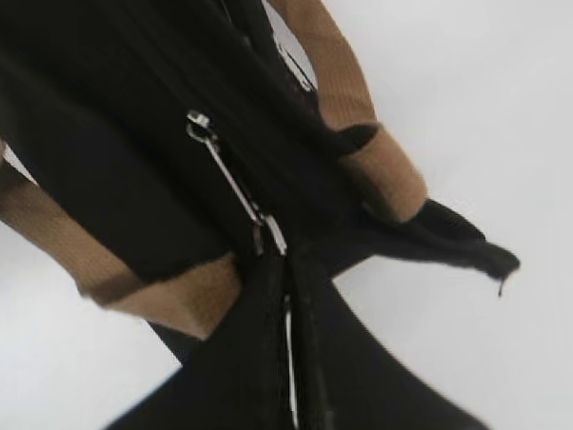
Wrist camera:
### What is the direct line distance between the point at column 109, row 358 and the point at column 464, row 8? Report lengths in millimetres. A rough figure will do. Tell me briefly.
They're about 342 mm apart.

### Give me the direct distance from the point at column 420, row 111 to the point at column 464, row 67. Report lengths in millimetres. A rough figure will do. Tell me briefly.
Roughly 47 mm.

### Find the distance between the point at column 535, row 390 and the camera. Report lengths in millimetres. A rough figure will do. Tell me briefly.
Maybe 353 mm.

### what is distance of the point at column 564, row 192 to the camera
Report lengths in millimetres. A rough figure will do. Tell me briefly.
Its depth is about 349 mm.

### Give the 3D distance separating the point at column 564, row 192 and the point at column 88, row 387. Report lengths in millimetres. A rough figure will do. Tell me briefly.
Somewhere around 360 mm.

### What is the distance between the camera and the point at column 464, row 67? Report lengths in millimetres. A rough figure will do. Tell me briefly.
Depth: 334 mm.

### Camera distance of the point at column 109, row 358? Report lengths in millimetres. A rough figure will do. Tell me briefly.
It's about 308 mm away.

